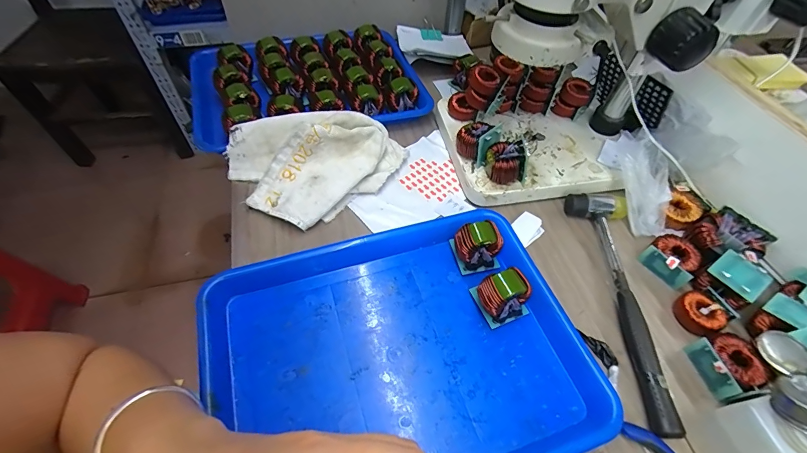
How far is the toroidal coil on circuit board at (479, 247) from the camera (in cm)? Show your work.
Opposite edges: (454, 254), (503, 240)
Physical size across the line of sight ≈ 5.5 cm
Apparent size = √((503 - 454)² + (254 - 240)²) = 51 px
Focal length ≈ 370 px
Depth = focal length × physical size / apparent size = 370 × 5.5 / 51 = 39.9 cm
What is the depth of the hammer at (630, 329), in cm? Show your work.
Opposite edges: (589, 193), (684, 436)
Physical size across the line of sight ≈ 27.5 cm
Apparent size = √((684 - 589)² + (436 - 193)²) = 261 px
Depth = focal length × physical size / apparent size = 370 × 27.5 / 261 = 39.0 cm
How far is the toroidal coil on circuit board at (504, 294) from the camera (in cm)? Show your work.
Opposite edges: (479, 309), (530, 284)
Physical size across the line of sight ≈ 5.6 cm
Apparent size = √((530 - 479)² + (309 - 284)²) = 57 px
Depth = focal length × physical size / apparent size = 370 × 5.6 / 57 = 36.4 cm
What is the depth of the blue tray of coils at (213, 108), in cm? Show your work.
Opposite edges: (191, 116), (420, 79)
Physical size across the line of sight ≈ 35.5 cm
Apparent size = √((420 - 191)² + (116 - 79)²) = 232 px
Depth = focal length × physical size / apparent size = 370 × 35.5 / 232 = 56.6 cm
